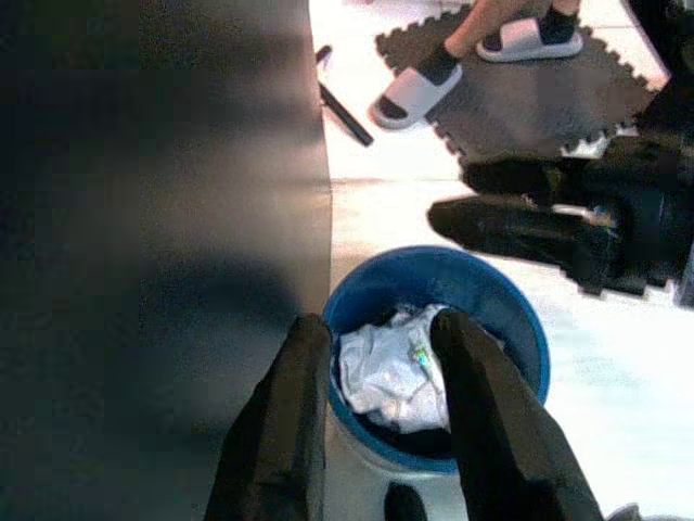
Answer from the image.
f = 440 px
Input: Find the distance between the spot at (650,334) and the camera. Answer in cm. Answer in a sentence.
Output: The spot at (650,334) sits 78.5cm from the camera.
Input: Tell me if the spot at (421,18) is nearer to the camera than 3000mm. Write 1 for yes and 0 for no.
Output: 1
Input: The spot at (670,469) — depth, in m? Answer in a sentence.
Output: The spot at (670,469) appears at a camera distance of 0.689m.
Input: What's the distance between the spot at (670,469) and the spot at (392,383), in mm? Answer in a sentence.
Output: As the crow flies, the spot at (670,469) to the spot at (392,383) is 470mm.
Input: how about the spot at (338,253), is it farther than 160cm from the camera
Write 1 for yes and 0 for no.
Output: 0
